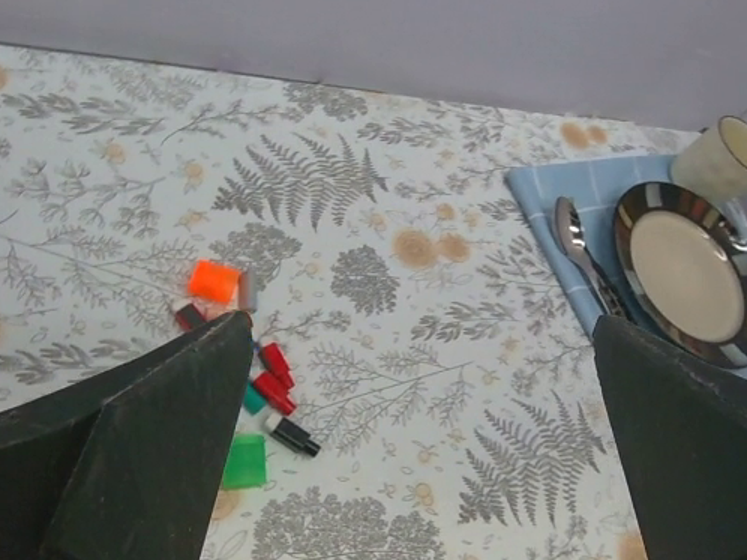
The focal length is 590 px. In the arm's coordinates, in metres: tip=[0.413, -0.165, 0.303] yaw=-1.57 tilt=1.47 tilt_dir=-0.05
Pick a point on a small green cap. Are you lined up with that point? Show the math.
Small green cap: at (245, 472)
Spot straight below the gripper: (230, 511)
Gap right in the picture ≈ 0.003 m
Gap up in the picture ≈ 0.021 m
Picture right, in the arm's axes = (cos(yaw), sin(yaw)) = (cos(-1.57), sin(-1.57)) = (0.001, -1.000)
Picture up, in the arm's axes = (-sin(yaw), cos(yaw)) = (1.000, 0.001)
Move = gap right * picture right + gap up * picture up = 0.003 * (0.001, -1.000) + 0.021 * (1.000, 0.001) = (0.021, -0.003) m
New position = tip + move = (0.413, -0.165) + (0.021, -0.003) = (0.434, -0.168) m
Distance to move = sqrt(0.021^2 + (-0.003)^2) = 0.021 m
Lined up (within 0.02 m)? 0.021 >= 0.02, so no
